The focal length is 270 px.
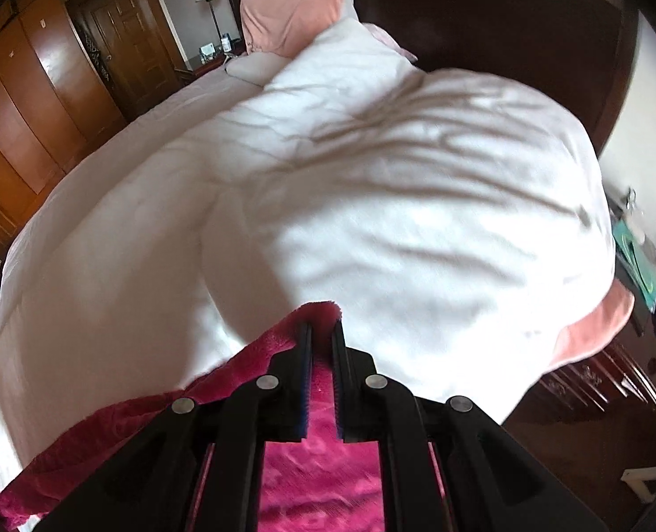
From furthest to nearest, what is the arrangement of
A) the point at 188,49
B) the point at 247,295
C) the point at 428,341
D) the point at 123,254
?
the point at 188,49
the point at 123,254
the point at 247,295
the point at 428,341

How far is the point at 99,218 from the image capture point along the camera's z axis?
41.8cm

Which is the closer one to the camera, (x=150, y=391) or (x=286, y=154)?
(x=150, y=391)

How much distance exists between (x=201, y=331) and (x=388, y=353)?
0.23m

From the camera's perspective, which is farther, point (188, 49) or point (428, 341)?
point (188, 49)

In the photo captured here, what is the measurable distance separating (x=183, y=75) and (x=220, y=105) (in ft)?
3.10

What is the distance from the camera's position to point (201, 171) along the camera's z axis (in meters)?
0.43

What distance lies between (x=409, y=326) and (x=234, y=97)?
1.06 metres

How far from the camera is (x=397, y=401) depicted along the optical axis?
0.224 feet

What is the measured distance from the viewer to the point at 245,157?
445 millimetres

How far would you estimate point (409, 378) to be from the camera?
0.22m

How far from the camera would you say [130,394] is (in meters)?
0.28

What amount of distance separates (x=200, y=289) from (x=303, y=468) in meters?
0.26

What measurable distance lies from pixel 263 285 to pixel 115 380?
11.14 inches

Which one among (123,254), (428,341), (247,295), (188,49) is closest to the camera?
(428,341)

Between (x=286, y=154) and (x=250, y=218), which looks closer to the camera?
(x=250, y=218)

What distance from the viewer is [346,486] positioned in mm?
214

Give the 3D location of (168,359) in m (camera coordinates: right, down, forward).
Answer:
(-0.205, 0.123, 0.300)

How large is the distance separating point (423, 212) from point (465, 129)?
0.17m

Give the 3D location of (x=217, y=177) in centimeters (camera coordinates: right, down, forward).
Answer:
(-18.7, -15.1, 42.6)

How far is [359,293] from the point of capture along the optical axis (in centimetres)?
24.7

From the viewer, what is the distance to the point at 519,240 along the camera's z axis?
24.0cm

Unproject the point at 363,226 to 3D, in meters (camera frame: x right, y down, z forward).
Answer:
(0.035, -0.039, 0.267)
